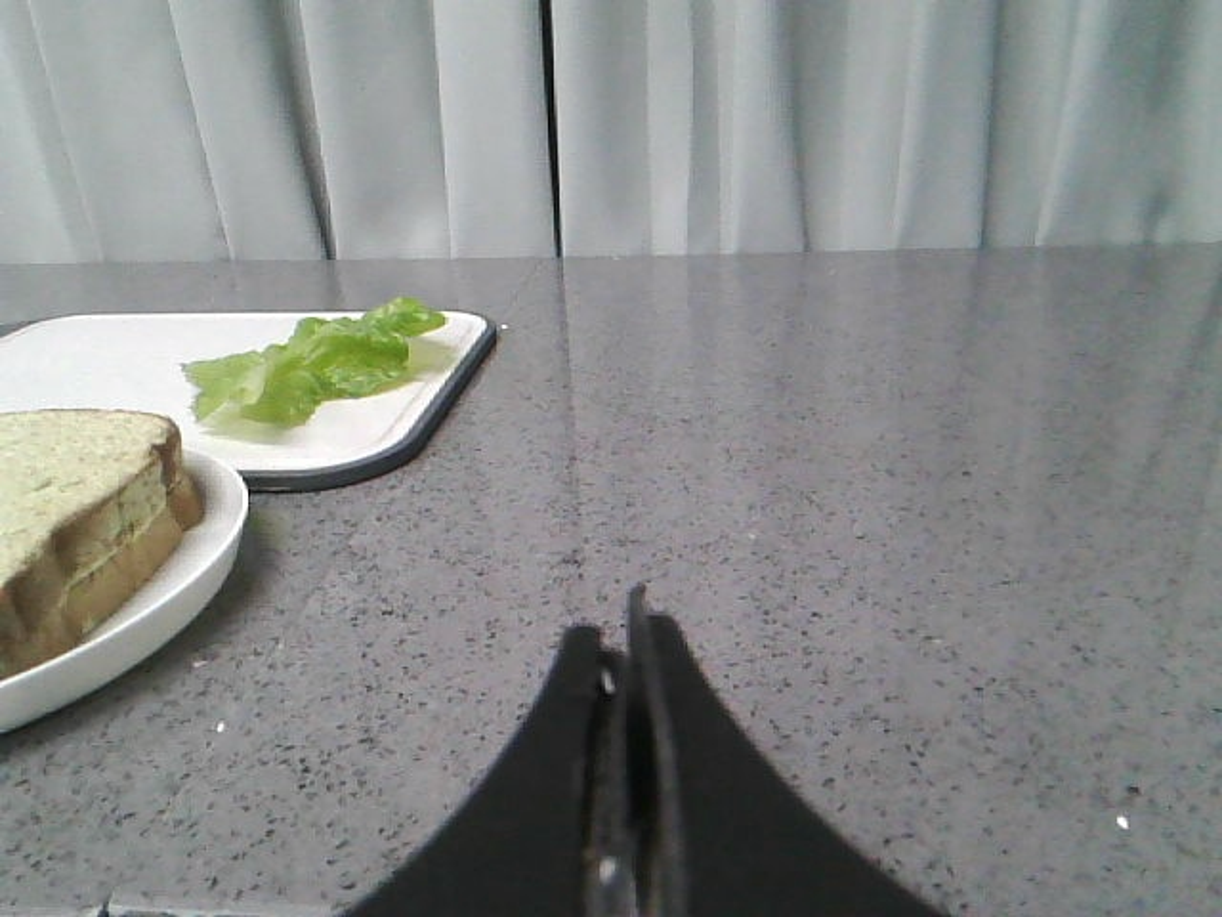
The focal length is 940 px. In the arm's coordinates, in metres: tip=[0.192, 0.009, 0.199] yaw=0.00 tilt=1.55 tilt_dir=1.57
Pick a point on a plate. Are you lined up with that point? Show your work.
Plate: at (180, 591)
Going straight down, the gripper lands: below the image
Error right in the image ≈ -0.135 m
Error up in the image ≈ 0.145 m
Image right, in the arm's axes = (cos(yaw), sin(yaw)) = (cos(0.00), sin(0.00)) = (1.000, 0.000)
Image up, in the arm's axes = (-sin(yaw), cos(yaw)) = (0.000, 1.000)
Move = error right × image right + error up × image up = -0.135 × (1.000, 0.000) + 0.145 × (0.000, 1.000) = (-0.135, 0.145) m
Target = tip + move = (0.192, 0.009) + (-0.135, 0.145) = (0.057, 0.154) m
Distance to move = √((-0.135)² + 0.145²) = 0.198 m
Lined up (within 0.02 m)? 0.198 ≥ 0.02, so no
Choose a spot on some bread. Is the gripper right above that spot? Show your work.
Bread: at (100, 501)
Going straight down, the gripper lands: below the image
Error right in the image ≈ -0.166 m
Error up in the image ≈ 0.170 m
Image right, in the arm's axes = (cos(yaw), sin(yaw)) = (cos(0.00), sin(0.00)) = (1.000, 0.000)
Image up, in the arm's axes = (-sin(yaw), cos(yaw)) = (0.000, 1.000)
Move = error right × image right + error up × image up = -0.166 × (1.000, 0.000) + 0.170 × (0.000, 1.000) = (-0.166, 0.170) m
Target = tip + move = (0.192, 0.009) + (-0.166, 0.170) = (0.026, 0.179) m
Distance to move = √((-0.166)² + 0.170²) = 0.238 m
Lined up (within 0.02 m)? 0.238 ≥ 0.02, so no
